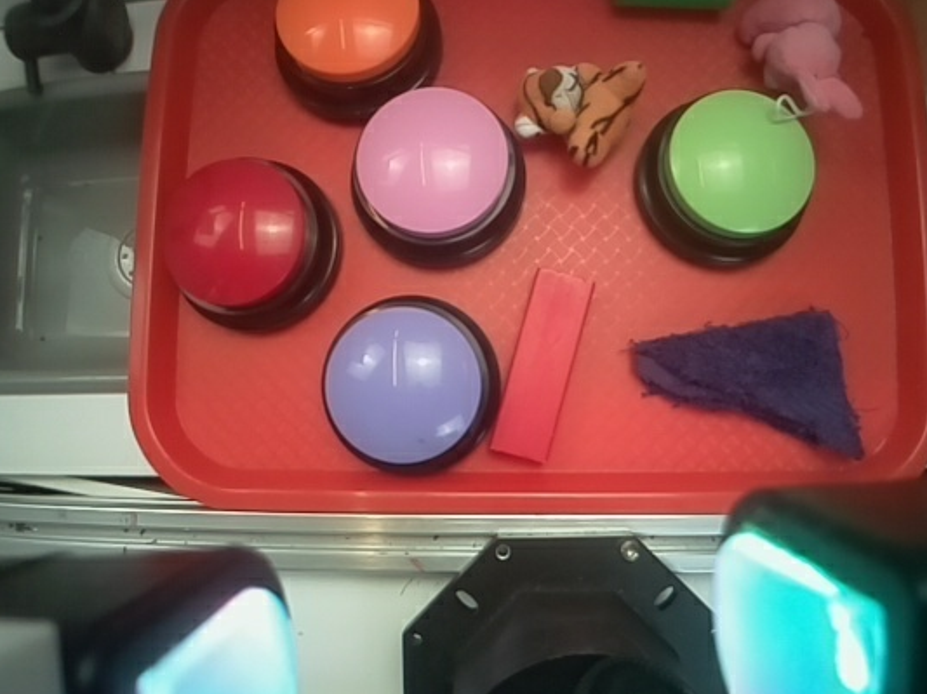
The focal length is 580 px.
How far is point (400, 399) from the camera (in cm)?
26.9
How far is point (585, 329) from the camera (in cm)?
29.6
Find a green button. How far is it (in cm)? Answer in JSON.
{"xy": [736, 167], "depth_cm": 26.2}
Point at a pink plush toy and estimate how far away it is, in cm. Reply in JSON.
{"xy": [802, 42], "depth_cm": 26.7}
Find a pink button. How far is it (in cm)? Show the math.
Position in the image: (439, 164)
Edges: (389, 235), (479, 100)
Span in the image = sqrt((479 - 389)^2 + (235 - 100)^2) = 162 px
True span: about 7.7 cm
Depth = focal length * true span / span in the image = 580 * 7.7 / 162 = 27.6 cm
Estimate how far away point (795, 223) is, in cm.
27.6
